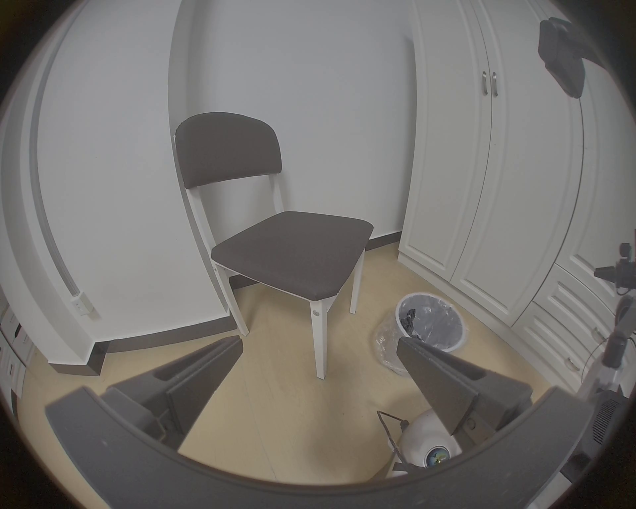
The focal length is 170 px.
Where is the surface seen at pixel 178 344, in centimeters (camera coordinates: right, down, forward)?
(-63.9, 40.7, 58.3)

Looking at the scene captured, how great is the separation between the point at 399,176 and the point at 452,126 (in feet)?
1.765

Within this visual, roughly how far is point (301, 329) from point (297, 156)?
0.794m

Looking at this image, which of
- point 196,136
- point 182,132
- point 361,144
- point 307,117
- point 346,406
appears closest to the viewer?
point 182,132

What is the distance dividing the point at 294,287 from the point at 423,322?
51.7 cm

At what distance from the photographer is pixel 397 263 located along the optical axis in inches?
43.80

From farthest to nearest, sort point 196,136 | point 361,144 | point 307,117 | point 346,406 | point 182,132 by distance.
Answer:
point 361,144
point 307,117
point 346,406
point 196,136
point 182,132

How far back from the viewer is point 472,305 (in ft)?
2.199

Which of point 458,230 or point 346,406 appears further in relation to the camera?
point 458,230

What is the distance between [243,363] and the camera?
0.554 meters

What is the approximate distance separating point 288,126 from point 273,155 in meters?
0.236

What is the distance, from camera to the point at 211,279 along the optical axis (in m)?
0.555

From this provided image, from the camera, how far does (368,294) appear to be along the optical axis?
87.4 cm

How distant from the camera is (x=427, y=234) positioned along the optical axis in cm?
85.7

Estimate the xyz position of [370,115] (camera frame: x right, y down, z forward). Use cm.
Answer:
(29.3, -78.9, 76.9)

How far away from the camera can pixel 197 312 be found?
1.900 ft

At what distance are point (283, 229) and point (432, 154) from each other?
2.683 ft

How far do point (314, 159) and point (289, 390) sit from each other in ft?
3.229

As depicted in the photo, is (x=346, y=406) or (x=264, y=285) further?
(x=264, y=285)

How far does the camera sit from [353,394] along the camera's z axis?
0.462 meters

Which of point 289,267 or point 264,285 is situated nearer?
point 289,267

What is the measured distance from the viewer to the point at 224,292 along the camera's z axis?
0.527 m

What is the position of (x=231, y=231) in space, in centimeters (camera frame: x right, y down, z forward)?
(-42.0, -11.7, 77.2)
